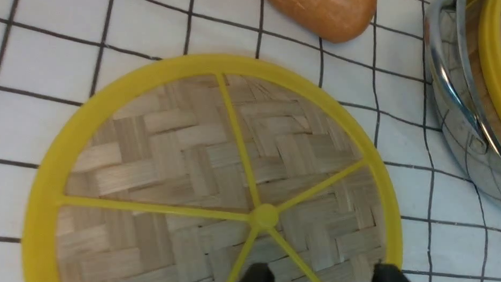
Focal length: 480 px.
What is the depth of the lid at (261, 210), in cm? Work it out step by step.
Real size ≈ 21.2 cm
Edge pixels: (26, 210), (399, 210)
Size in the image = 399 - 26 = 373 px
Distance = focal length · real size / size in the image = 480 · 21.2 / 373 = 27.3 cm
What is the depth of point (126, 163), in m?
0.250
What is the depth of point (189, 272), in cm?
24.2
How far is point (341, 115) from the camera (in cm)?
32.2
